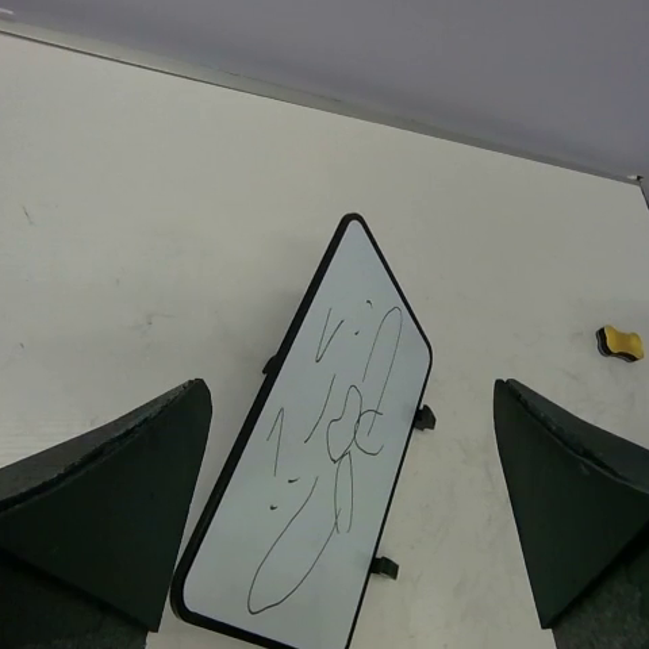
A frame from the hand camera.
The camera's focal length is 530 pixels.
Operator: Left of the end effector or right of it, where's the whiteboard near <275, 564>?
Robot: That's left.
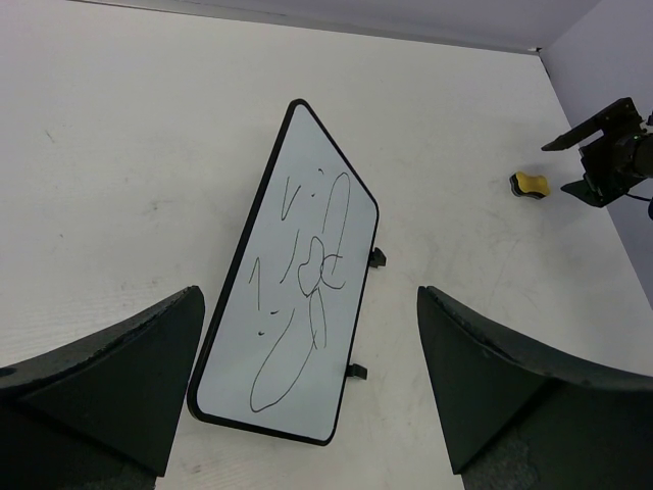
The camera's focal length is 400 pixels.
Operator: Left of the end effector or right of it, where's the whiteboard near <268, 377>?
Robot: That's left.
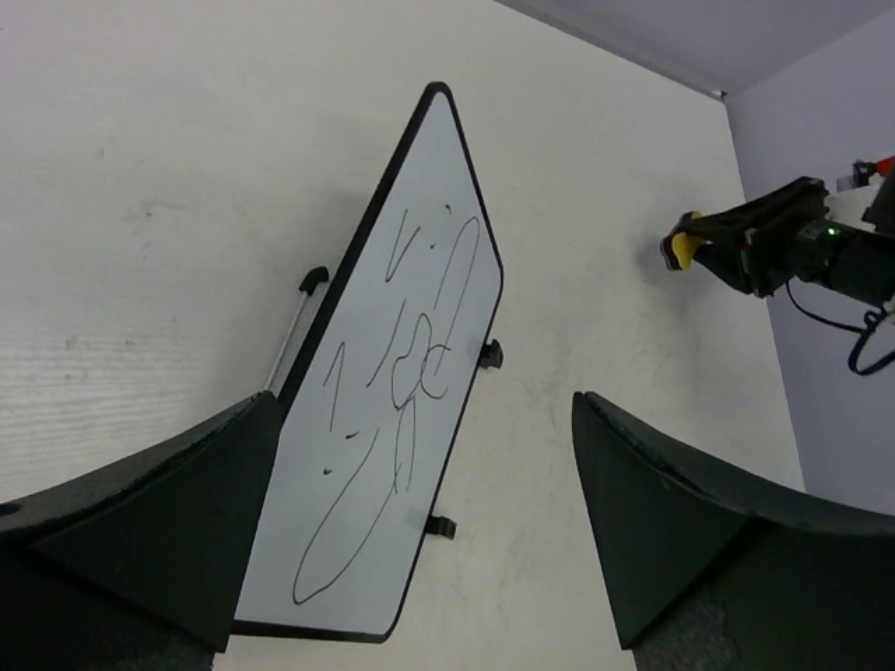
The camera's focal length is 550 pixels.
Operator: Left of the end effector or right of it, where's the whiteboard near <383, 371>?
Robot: That's left.
